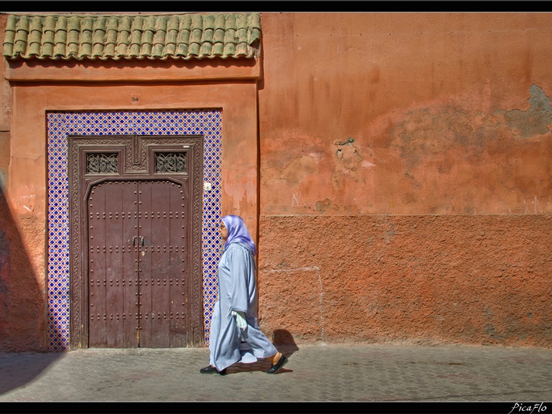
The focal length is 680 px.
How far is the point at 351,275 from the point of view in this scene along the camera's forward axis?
7405 millimetres

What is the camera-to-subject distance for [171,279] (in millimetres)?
7440

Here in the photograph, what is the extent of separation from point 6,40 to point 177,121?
2.01m

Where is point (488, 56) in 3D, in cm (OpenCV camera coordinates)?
(234, -166, 749)

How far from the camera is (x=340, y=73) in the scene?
754 cm

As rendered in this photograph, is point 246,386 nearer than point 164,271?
Yes

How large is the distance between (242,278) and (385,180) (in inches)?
87.9

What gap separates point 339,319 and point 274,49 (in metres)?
3.05

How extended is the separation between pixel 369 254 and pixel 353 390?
6.84 feet

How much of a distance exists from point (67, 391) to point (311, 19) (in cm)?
458

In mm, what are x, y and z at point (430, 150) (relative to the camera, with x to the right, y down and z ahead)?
(1689, -619, 7477)

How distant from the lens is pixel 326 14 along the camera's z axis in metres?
7.56

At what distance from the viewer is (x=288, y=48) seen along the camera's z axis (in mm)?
7530

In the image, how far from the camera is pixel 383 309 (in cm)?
739

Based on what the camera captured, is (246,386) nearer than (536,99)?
Yes

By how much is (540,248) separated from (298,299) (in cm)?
267

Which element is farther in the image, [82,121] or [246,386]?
[82,121]

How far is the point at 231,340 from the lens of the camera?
6208 mm

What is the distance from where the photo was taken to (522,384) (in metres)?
5.79

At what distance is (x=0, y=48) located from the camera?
751 cm

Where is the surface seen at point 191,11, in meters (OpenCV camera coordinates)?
(-0.94, -2.18, 7.65)
